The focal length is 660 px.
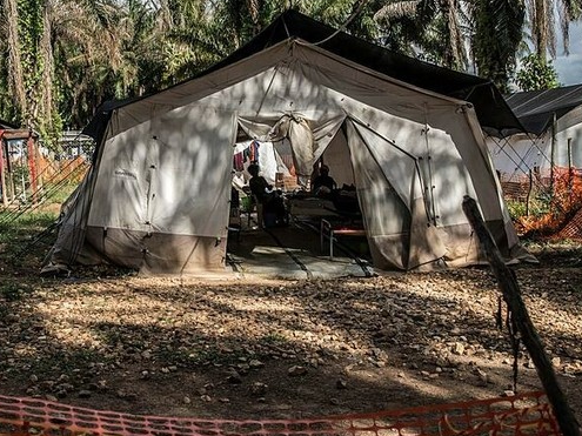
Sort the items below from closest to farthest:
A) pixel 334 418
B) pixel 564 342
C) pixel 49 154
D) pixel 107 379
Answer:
pixel 334 418, pixel 107 379, pixel 564 342, pixel 49 154

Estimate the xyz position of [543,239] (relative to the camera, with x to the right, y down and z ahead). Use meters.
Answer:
(4.62, 0.36, 13.26)

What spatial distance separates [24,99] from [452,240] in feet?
46.3

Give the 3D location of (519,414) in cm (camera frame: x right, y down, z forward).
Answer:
(100, 88, 323)

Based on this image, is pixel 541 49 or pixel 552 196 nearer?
pixel 552 196

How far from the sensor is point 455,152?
10208 mm

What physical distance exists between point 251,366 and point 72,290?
3.67 metres

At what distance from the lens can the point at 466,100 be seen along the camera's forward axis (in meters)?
10.4

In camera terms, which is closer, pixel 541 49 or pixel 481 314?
pixel 481 314

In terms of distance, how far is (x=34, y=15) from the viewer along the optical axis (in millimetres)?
18372

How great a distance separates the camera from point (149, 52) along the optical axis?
91.8 ft

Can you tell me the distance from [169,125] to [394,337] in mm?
4688

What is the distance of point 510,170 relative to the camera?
22.4m

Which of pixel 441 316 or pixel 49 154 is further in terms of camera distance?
pixel 49 154

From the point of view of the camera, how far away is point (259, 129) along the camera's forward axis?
32.2 ft

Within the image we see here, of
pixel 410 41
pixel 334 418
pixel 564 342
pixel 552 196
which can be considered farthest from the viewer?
pixel 410 41

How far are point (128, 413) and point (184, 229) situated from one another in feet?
16.8

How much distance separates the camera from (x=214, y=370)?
5.69 meters

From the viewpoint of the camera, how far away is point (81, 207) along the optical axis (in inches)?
385

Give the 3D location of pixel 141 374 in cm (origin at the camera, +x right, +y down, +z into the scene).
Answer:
(-126, 132, 553)

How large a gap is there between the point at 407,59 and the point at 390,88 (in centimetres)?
60

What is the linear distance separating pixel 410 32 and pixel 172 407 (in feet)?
83.4

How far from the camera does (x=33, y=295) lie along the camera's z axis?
26.6ft
